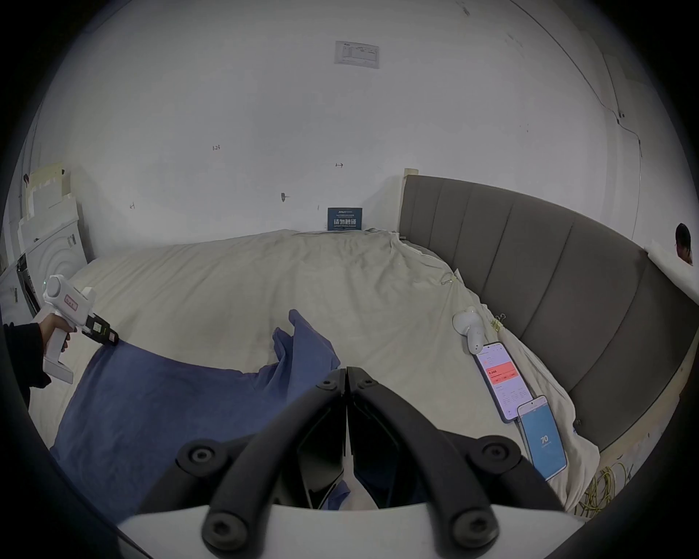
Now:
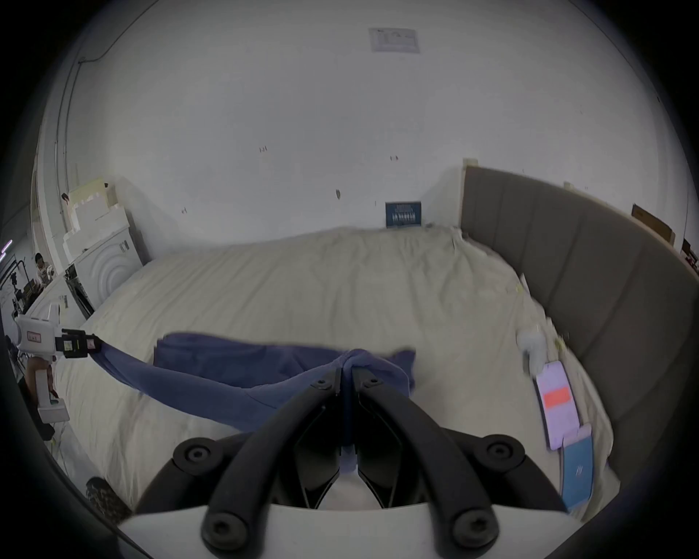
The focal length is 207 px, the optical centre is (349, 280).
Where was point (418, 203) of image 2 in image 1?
[360, 209]
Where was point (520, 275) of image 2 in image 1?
[454, 270]
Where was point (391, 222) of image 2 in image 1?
[332, 226]
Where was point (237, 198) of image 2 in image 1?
[184, 195]
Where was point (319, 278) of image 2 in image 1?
[259, 273]
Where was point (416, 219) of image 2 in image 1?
[357, 224]
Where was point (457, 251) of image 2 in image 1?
[394, 250]
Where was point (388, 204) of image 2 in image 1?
[330, 209]
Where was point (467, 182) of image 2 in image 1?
[406, 190]
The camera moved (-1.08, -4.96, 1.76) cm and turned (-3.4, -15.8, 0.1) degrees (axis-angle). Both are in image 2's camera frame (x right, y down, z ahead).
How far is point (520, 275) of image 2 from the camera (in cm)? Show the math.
Same point in image 1: (454, 270)
Lens distortion: too large to triangulate
Depth by eye ≈ 43.5 cm
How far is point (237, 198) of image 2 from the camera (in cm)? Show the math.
Same point in image 1: (184, 195)
Lens distortion: too large to triangulate
Depth by eye ≈ 93.4 cm
